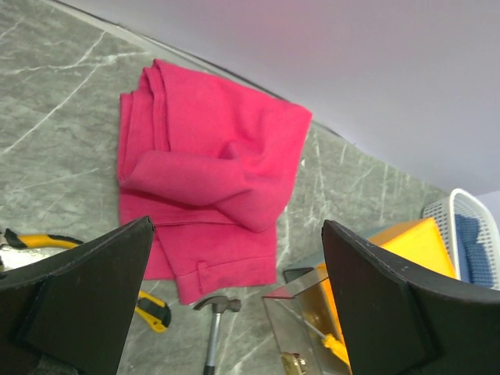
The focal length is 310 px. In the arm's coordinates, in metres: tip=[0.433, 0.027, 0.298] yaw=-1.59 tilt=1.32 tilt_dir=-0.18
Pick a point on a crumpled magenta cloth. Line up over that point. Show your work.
Crumpled magenta cloth: at (210, 180)
Where the gripper would land: (120, 276)
Offset right in the picture ≈ 0.071 m
Offset up in the picture ≈ 0.113 m
Picture right, in the arm's axes = (cos(yaw), sin(yaw)) = (cos(-1.59), sin(-1.59)) = (-0.019, -1.000)
Picture up, in the arm's axes = (-sin(yaw), cos(yaw)) = (1.000, -0.019)
Move = offset right × picture right + offset up × picture up = 0.071 × (-0.019, -1.000) + 0.113 × (1.000, -0.019) = (0.112, -0.073) m
Target = tip + move = (0.433, 0.027) + (0.112, -0.073) = (0.545, -0.046) m
Length of the move = √(0.112² + (-0.073)²) = 0.134 m
Lined up before the move (within 0.02 m)? 0.134 ≥ 0.02, so no
